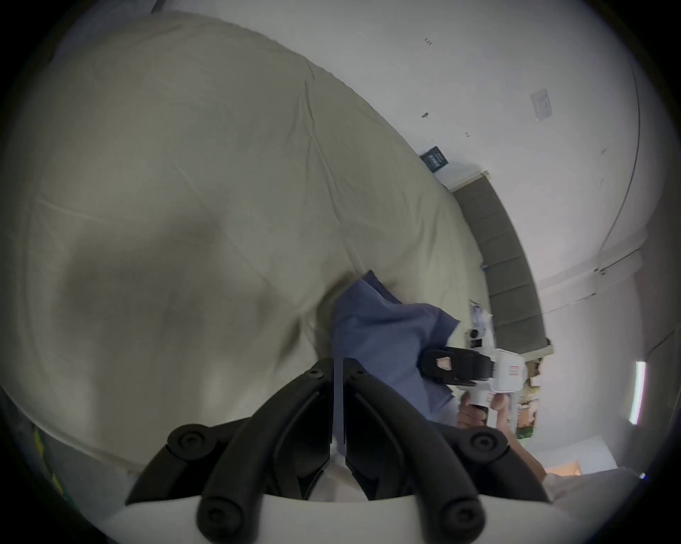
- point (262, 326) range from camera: 5.9 inches
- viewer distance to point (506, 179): 41.0 inches
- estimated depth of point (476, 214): 42.0 inches
